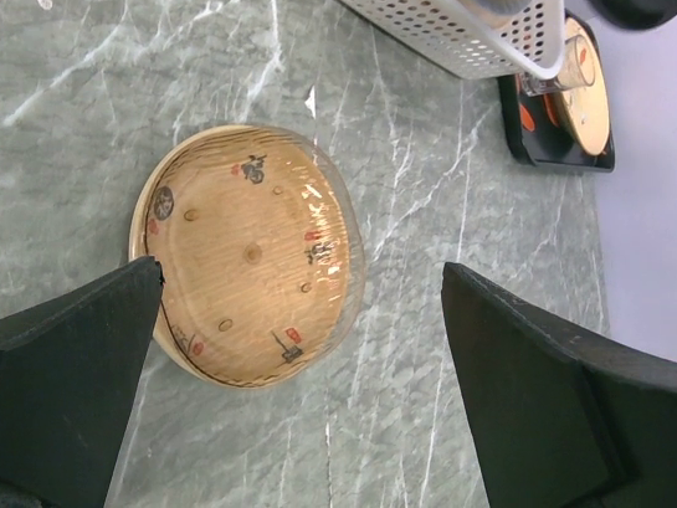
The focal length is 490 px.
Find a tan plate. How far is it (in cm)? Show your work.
Pixel: (245, 216)
Edge pixels: (210, 129), (285, 378)
Apparent size = sqrt((285 - 210)^2 + (378 - 129)^2) = 260 px
Actual size ≈ 14.8 cm
Depth = focal length * actual size / apparent size = 490 * 14.8 / 260 = 27.9 cm
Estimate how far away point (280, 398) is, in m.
0.306
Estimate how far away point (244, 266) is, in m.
0.296
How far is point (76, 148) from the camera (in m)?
0.241
